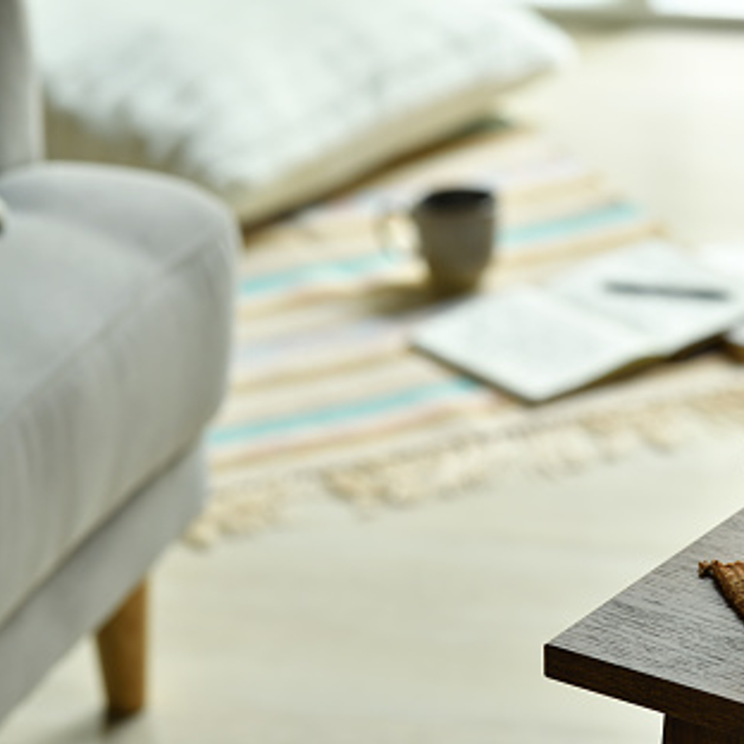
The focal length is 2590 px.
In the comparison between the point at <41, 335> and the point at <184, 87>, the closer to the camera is the point at <41, 335>.
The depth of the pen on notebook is 232 cm.
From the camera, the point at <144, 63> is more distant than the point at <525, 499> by 52 cm.
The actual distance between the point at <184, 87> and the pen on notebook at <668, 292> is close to 54 cm.
